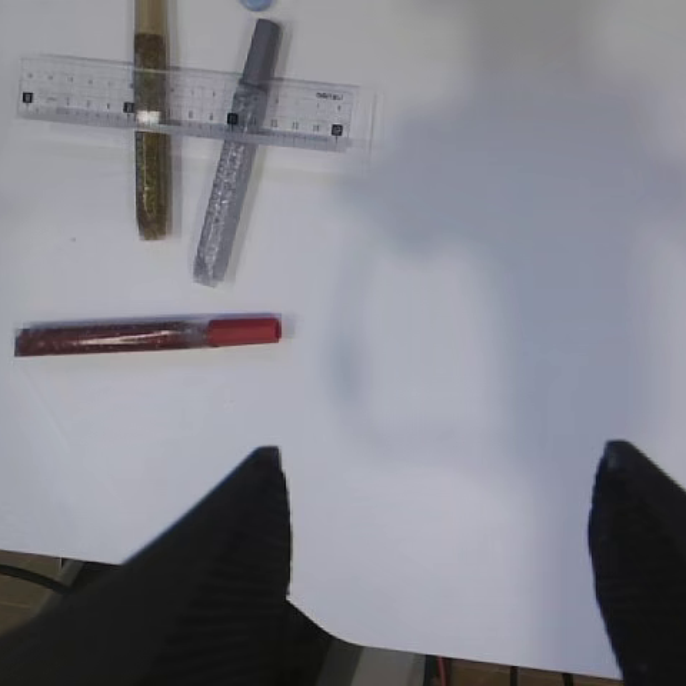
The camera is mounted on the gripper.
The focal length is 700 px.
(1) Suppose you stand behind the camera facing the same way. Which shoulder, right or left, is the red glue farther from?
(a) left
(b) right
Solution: b
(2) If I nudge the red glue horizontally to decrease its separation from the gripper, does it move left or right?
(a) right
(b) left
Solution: a
